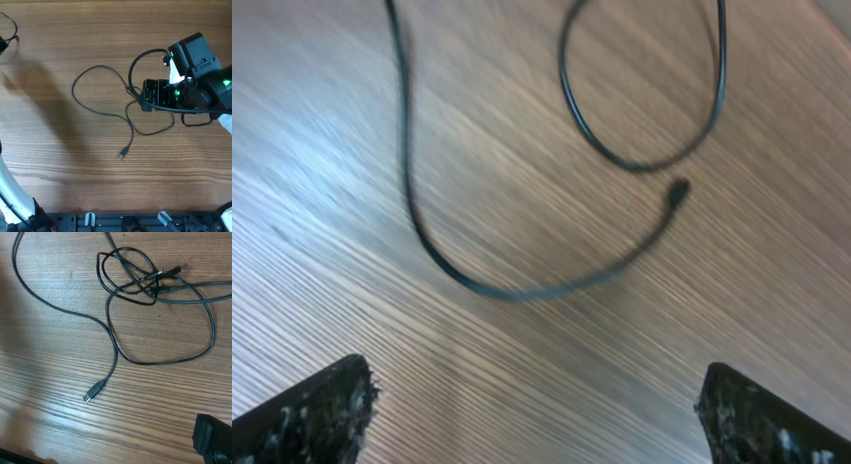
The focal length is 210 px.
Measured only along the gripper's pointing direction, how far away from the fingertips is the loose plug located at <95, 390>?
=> About 8.2 in.
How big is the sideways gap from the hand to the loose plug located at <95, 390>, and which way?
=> Left 0.2 in.
